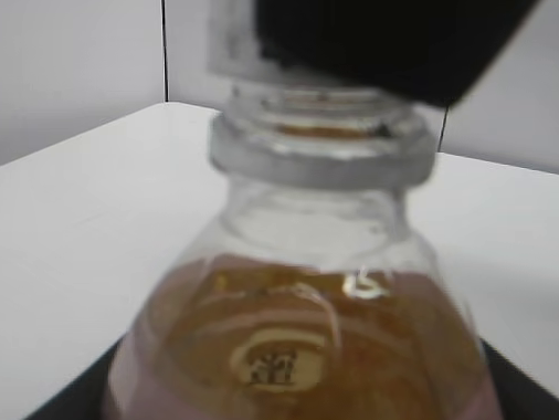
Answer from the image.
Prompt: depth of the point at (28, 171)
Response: Maybe 0.498 meters.

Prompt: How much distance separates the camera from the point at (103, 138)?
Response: It's roughly 0.582 meters from the lens.

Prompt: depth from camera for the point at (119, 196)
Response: Roughly 0.464 meters.

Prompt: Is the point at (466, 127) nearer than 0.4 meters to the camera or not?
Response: No

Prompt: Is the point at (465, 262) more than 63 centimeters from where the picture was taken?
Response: No

